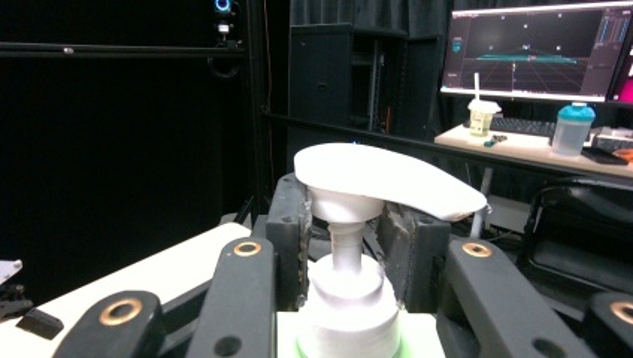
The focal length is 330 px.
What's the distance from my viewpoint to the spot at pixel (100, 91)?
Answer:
Approx. 1169 millimetres
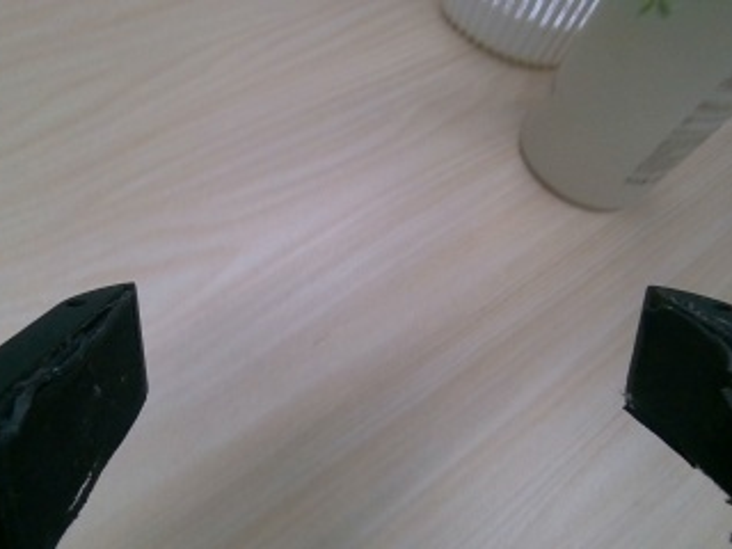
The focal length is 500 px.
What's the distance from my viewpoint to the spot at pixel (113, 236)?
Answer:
Approx. 223 millimetres
